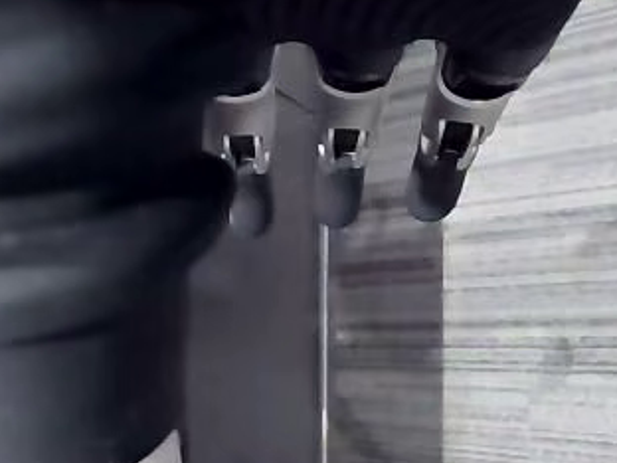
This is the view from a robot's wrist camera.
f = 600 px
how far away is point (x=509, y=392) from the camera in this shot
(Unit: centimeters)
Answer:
Approximately 56 cm.
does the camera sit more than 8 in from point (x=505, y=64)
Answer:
No.
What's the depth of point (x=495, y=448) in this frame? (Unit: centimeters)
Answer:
I'd estimate 56 cm.
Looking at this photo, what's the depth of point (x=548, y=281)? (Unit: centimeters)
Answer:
55 cm.
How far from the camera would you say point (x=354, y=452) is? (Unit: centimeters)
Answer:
Somewhere near 64 cm.
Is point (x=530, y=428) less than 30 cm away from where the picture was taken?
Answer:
No.
